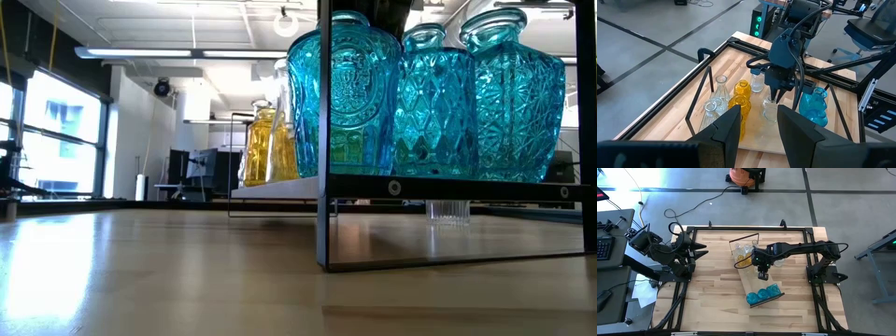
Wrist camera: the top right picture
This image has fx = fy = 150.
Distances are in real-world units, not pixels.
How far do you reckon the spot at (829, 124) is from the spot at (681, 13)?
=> 3254 mm.
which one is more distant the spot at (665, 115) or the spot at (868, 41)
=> The spot at (868, 41).
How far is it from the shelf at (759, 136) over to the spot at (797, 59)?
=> 300 mm.
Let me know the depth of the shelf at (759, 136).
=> 500 mm.
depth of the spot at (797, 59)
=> 307 mm.
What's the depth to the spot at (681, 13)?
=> 2950 mm.
